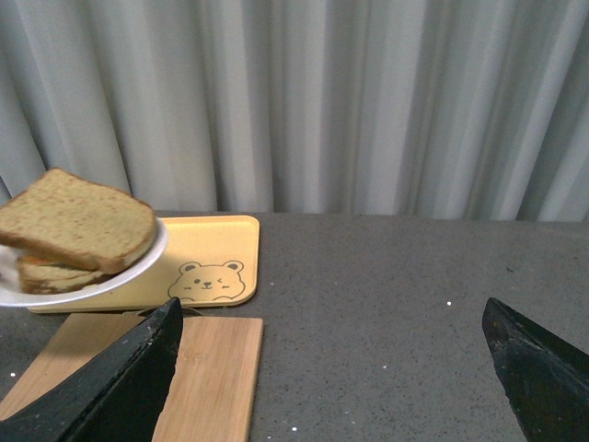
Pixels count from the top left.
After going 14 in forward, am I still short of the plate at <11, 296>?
No.
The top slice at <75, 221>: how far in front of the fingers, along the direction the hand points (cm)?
24.5
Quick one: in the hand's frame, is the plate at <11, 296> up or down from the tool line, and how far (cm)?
down 14.9
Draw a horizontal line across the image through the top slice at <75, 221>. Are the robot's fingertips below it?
Yes.
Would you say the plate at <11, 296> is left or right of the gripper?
left
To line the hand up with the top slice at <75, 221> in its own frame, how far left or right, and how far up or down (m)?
left 0.232 / down 0.112
